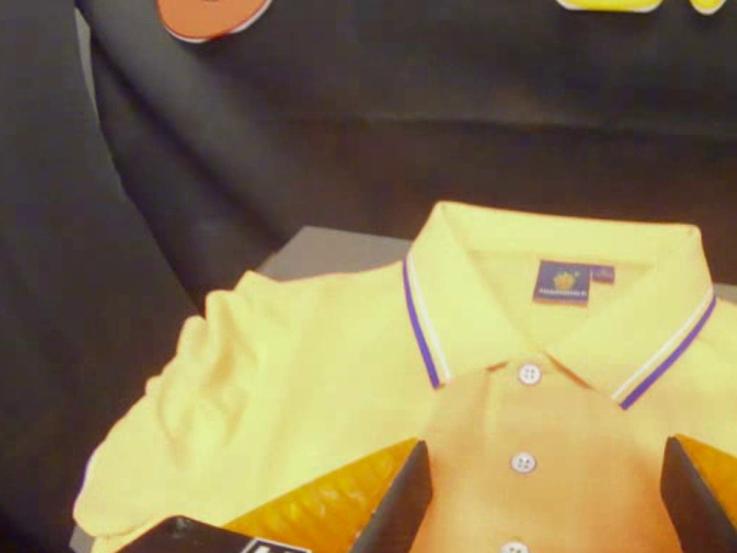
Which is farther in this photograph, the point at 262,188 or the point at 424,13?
the point at 262,188

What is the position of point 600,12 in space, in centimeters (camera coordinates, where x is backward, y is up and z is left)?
(-35.5, 31.7, -20.5)

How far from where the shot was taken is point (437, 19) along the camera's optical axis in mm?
435

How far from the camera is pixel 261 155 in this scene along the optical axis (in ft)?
2.173

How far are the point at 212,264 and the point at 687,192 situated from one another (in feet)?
2.658

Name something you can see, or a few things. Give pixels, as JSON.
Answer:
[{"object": "grey worktop", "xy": [342, 249]}, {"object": "yellow polo shirt", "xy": [501, 431]}]

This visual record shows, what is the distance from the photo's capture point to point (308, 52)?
522 millimetres

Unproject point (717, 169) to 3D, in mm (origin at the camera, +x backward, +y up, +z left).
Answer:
(-410, 149, -395)

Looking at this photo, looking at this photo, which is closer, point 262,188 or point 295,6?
point 295,6

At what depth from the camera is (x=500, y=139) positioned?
1.658 feet

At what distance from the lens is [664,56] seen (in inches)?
13.96

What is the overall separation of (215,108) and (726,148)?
70.3 cm

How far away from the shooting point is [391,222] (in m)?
0.656

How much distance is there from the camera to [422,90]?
0.502 metres

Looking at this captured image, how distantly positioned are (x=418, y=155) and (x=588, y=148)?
0.694ft

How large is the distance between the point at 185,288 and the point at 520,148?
737 millimetres

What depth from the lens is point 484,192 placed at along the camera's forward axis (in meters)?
0.563

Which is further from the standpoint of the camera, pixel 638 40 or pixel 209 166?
pixel 209 166
